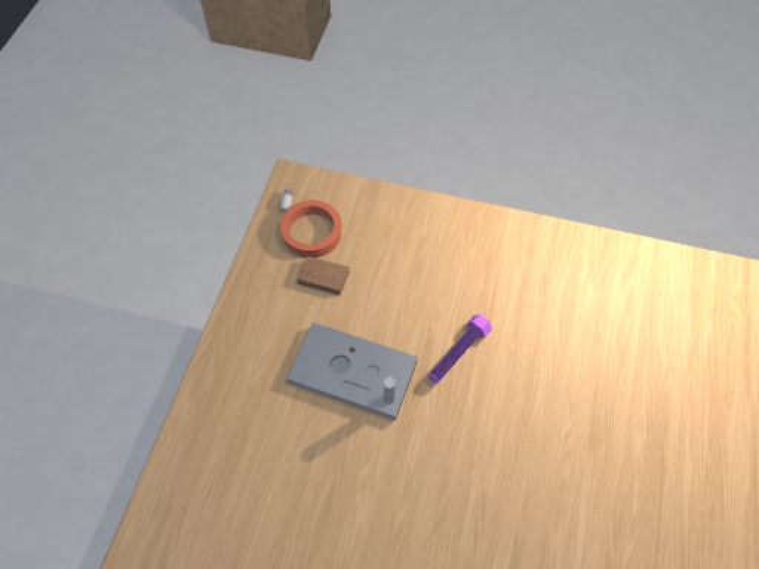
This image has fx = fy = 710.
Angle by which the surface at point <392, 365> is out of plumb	90 degrees
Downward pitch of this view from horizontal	60 degrees
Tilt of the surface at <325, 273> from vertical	90 degrees
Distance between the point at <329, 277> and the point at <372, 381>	188 millimeters
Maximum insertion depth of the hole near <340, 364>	9 millimeters
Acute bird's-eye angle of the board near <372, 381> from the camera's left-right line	20 degrees
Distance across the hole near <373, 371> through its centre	20 millimeters
